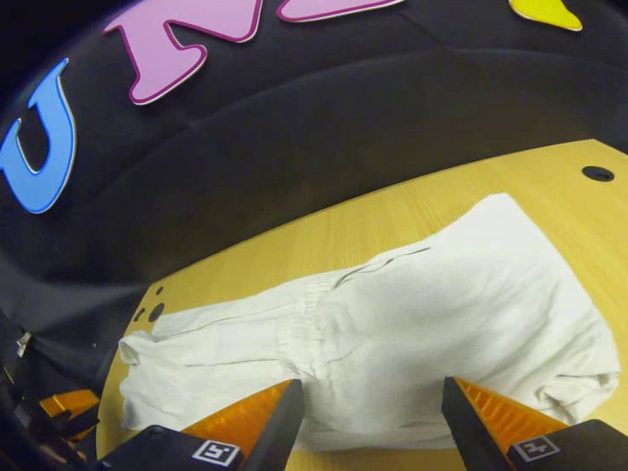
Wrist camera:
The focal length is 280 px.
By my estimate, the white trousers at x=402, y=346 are 178 millimetres from the camera.
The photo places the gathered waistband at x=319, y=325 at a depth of 216 millimetres.
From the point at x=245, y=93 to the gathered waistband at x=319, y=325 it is 323 millimetres.
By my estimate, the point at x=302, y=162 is 393 millimetres from the camera.
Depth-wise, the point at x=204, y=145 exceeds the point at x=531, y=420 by 299 millimetres.
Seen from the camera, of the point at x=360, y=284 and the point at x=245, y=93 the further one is the point at x=245, y=93.
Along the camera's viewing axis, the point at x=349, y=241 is 363 millimetres out.
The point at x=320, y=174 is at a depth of 410 millimetres.
